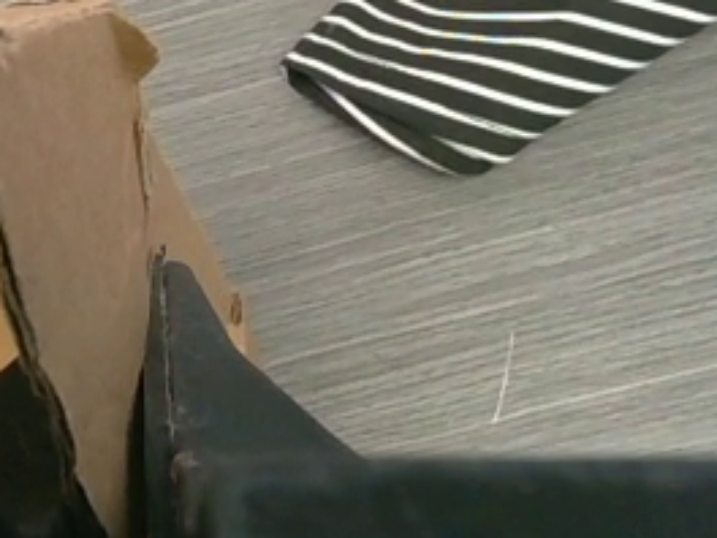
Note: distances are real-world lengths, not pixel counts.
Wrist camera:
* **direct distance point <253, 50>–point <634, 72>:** 12.3 cm
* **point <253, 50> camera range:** 37.0 cm
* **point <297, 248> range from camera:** 34.9 cm
